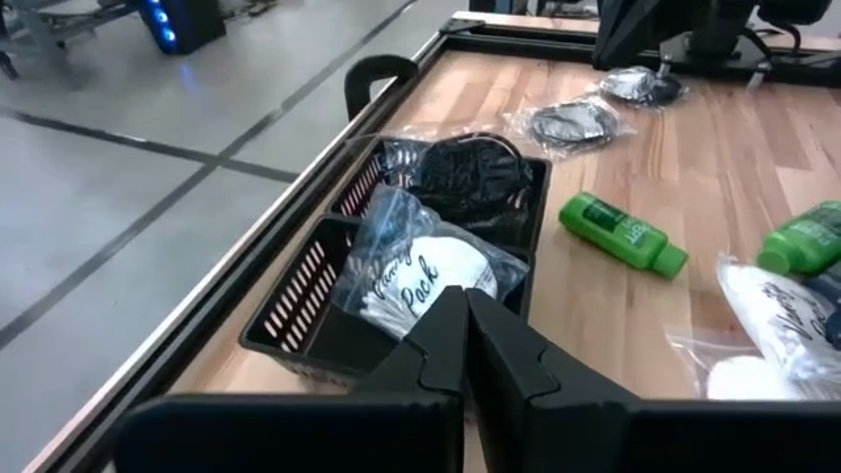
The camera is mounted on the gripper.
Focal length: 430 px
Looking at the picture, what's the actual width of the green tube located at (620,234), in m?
0.035 m.

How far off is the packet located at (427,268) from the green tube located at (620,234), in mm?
168 mm.

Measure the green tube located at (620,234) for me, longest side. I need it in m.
0.100 m.

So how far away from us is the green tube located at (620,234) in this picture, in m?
0.339 m.

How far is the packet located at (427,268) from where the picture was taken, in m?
0.278 m.

